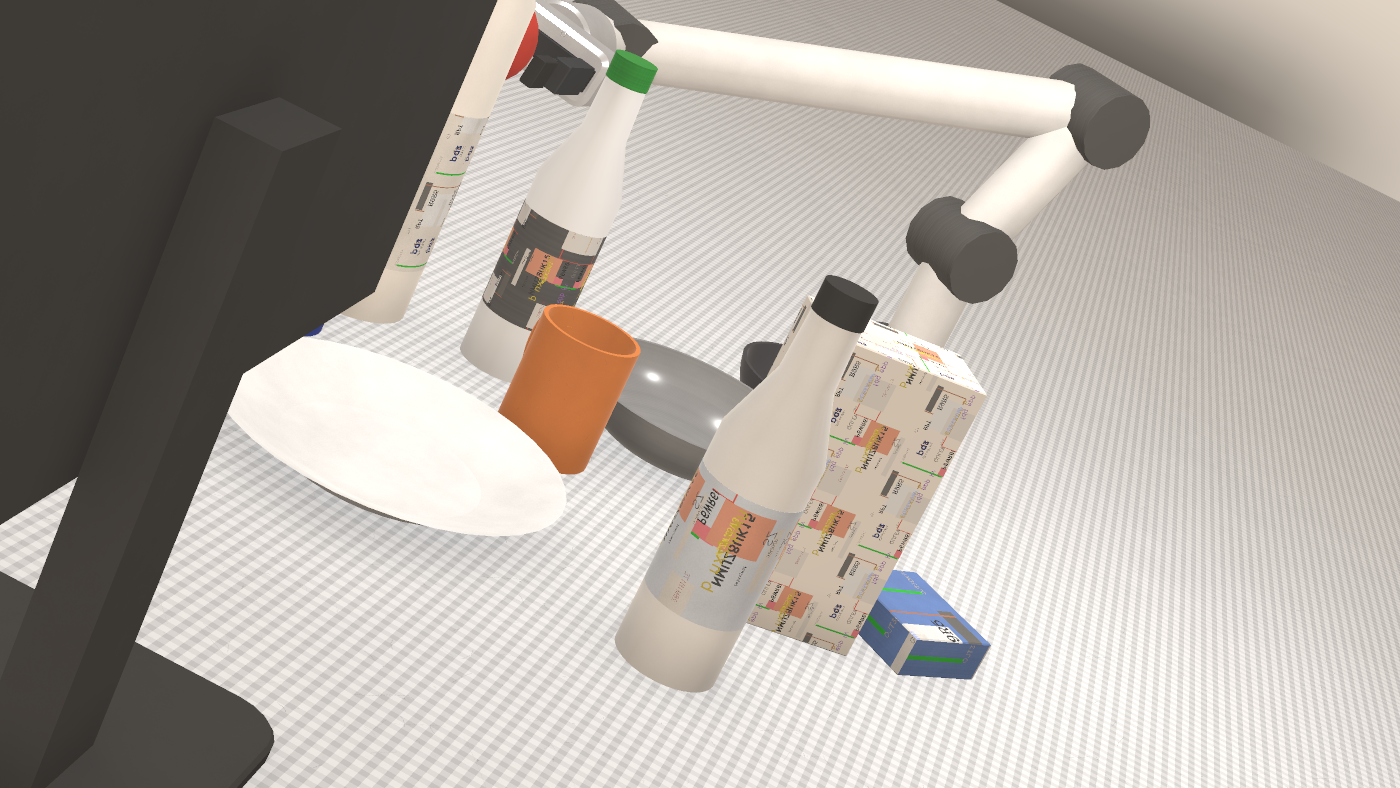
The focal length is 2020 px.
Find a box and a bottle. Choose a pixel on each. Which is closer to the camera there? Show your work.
Box: pixel (921, 631), depth ~ 121.7 cm
Bottle: pixel (743, 503), depth ~ 103.4 cm
Compare the depths: 103.4 < 121.7
Closer to the camera: bottle
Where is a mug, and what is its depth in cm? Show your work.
Location: (569, 383)
Edges: (519, 366), (612, 410)
Size in pixels = sqrt((612 - 519)**2 + (410 - 366)**2) = 103 px
Physical size ~ 6.4 cm
Depth = focal length * physical size / size in pixels = 2020 * 6.4 / 103 = 125.5 cm
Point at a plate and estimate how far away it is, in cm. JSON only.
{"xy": [397, 441], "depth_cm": 119.0}
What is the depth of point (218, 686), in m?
0.866
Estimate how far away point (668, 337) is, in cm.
160.6
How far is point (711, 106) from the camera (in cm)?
251.3
